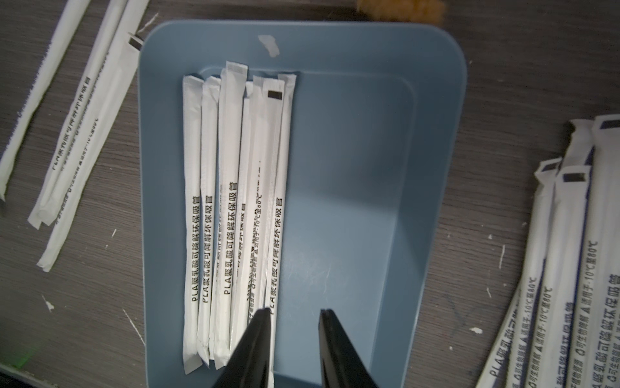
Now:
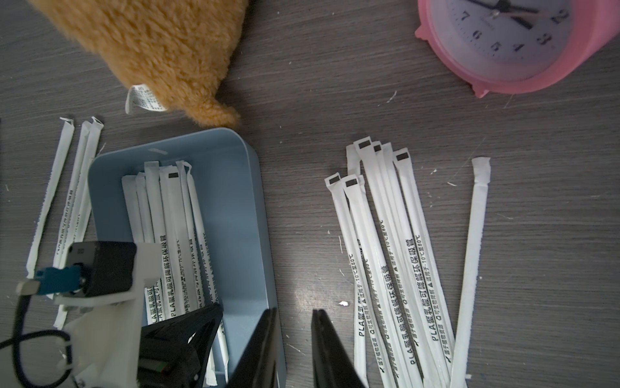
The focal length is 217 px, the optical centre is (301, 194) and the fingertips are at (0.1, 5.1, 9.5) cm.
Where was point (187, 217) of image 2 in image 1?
[280, 166]
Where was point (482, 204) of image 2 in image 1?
out of view
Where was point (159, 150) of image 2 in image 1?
[271, 43]
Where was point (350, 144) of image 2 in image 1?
[581, 117]
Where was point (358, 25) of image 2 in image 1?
out of view
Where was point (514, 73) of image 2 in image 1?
out of view
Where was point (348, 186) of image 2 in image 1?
[568, 181]
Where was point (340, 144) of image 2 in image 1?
[560, 115]
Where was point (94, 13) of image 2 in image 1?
out of view
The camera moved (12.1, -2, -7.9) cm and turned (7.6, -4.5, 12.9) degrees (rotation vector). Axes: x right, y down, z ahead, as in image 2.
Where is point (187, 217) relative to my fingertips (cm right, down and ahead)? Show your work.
Same point in image 1: (280, 166)
Lens distortion: small
Without the rotation = (280, 166) rotated by (-7.6, 4.5, -12.9) degrees = (295, 198)
Shift in x = 295 - 187 = 108 px
Pixels from centre = 295 - 301 = -6 px
Depth = (focal length * move right - pixels from centre * move ahead) / shift = (217 * 12.1 - (-6) * (-7.9)) / 108 = (2625.7 - 47.4) / 108 = 2578.3 / 108 = 23.9 cm
Right of the camera ~ -12.5 cm
Down from the camera ~ 2.3 cm
Offset = (right, down, depth) - fingertips = (-12.5, 2.3, 23.9) - (0.1, 5.1, 9.5) = (-12.6, -2.8, 14.4) cm
Would the fingertips close on that exact spot? no
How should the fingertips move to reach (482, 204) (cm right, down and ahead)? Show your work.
Same point in image 1: out of view, so can't triangulate
Depth by eye ~ 18.1 cm
Right of the camera = (x - centre x) * depth / focal length = (482 - 301) * 18.1 / 217 = 15.1 cm
Down from the camera = (y - centre y) * depth / focal length = (204 - 194) * 18.1 / 217 = 0.8 cm
Offset = (right, down, depth) - fingertips = (15.1, 0.8, 18.1) - (0.1, 5.1, 9.5) = (15.0, -4.3, 8.6) cm
Would the fingertips close on that exact spot? no
